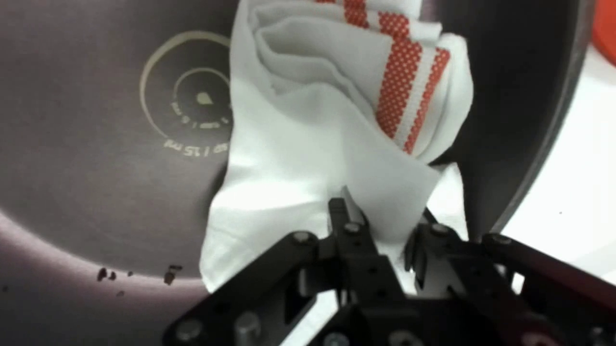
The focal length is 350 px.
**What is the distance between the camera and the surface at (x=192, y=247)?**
22.1 cm

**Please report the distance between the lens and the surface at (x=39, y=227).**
19.5 cm

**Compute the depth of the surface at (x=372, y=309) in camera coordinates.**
8.2 cm

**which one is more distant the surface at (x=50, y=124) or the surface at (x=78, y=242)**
the surface at (x=78, y=242)

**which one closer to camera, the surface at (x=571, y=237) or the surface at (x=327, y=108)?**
the surface at (x=327, y=108)

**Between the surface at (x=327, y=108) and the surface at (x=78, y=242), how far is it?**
16.8 cm

